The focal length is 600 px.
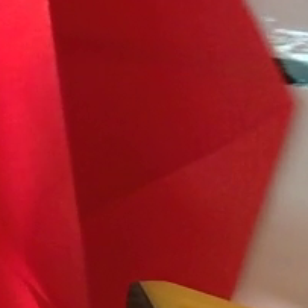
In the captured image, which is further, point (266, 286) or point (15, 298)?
point (15, 298)

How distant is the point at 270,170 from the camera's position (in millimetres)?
106

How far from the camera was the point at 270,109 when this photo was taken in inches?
4.07

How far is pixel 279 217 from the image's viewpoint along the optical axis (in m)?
0.107

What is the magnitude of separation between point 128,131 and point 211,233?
0.023 metres

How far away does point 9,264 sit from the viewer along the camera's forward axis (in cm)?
13.1

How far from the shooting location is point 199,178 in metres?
0.110

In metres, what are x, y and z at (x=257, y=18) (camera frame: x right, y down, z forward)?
(0.016, -0.022, 0.101)

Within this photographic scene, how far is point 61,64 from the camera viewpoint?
0.375ft

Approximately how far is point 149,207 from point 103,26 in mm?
34

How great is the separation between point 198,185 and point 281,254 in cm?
1.7

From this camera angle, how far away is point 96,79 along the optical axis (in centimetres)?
11.2

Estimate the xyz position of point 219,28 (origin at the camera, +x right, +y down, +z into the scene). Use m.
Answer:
(0.011, -0.021, 0.103)

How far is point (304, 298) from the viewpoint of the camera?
108mm

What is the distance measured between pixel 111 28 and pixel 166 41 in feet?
0.035

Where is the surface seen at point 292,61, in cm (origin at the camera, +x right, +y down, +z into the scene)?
(2.1, -1.5, 10.1)

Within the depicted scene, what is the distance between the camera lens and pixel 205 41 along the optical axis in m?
0.105
